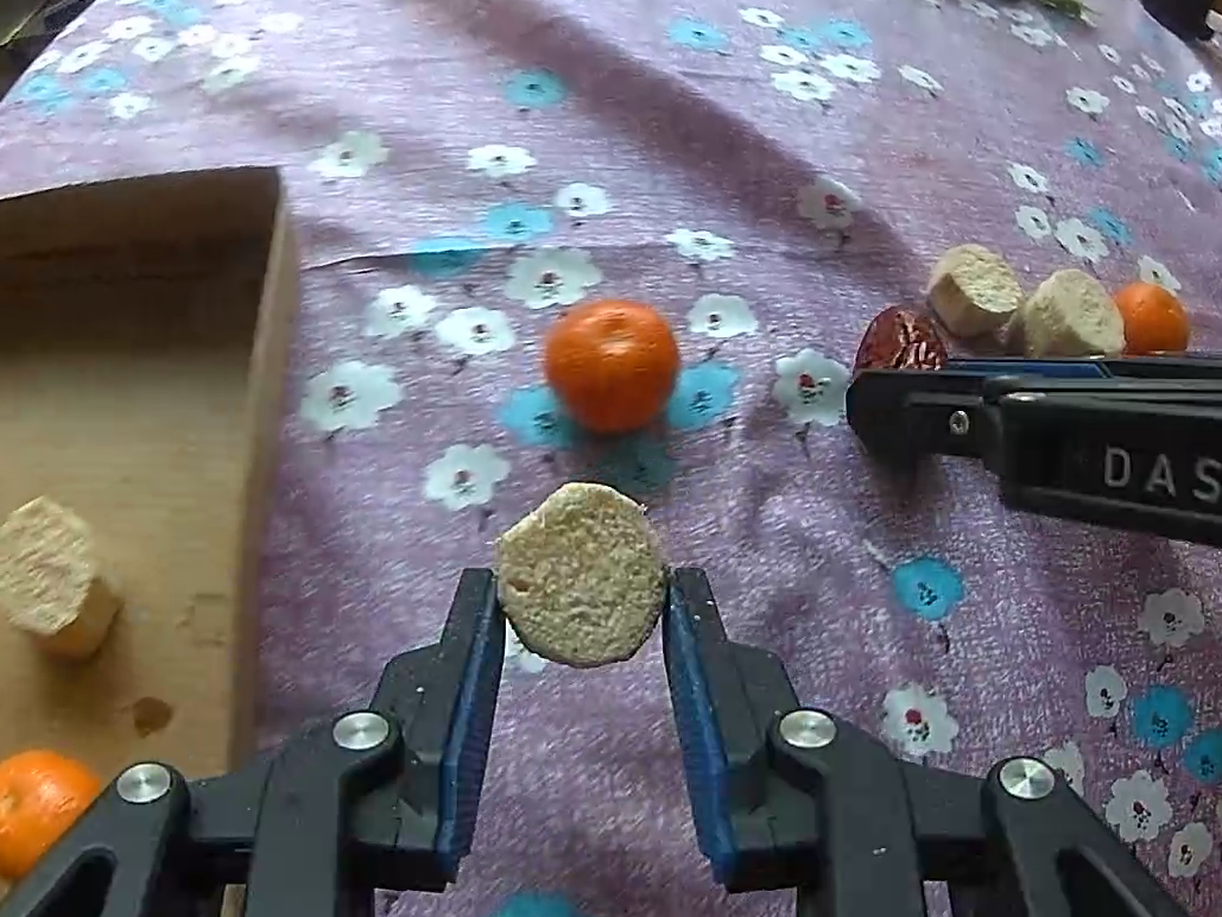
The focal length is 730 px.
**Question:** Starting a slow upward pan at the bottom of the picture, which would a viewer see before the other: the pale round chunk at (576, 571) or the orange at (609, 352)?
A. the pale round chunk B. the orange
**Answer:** A

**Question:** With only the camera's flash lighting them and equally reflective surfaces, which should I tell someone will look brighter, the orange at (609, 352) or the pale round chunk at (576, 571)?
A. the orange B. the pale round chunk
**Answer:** B

